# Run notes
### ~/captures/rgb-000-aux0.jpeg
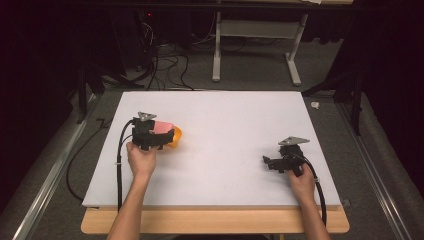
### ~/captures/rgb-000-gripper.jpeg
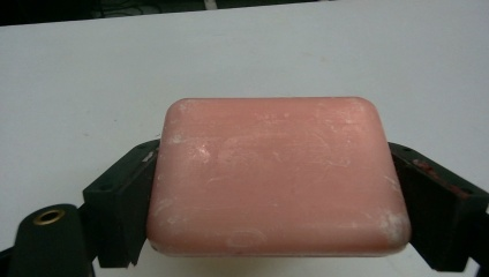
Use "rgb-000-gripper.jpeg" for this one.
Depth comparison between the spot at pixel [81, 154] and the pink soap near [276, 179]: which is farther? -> The spot at pixel [81, 154].
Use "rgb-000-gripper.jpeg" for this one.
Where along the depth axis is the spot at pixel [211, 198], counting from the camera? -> Approximately 7.1 centimeters.
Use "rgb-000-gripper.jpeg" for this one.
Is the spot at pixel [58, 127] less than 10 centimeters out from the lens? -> No.
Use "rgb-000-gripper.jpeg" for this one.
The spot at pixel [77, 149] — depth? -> Approximately 20.8 centimeters.
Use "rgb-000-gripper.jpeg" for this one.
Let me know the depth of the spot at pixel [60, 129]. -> Approximately 21.8 centimeters.
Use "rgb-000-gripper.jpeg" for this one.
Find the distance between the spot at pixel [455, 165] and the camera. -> Approximately 22.8 centimeters.
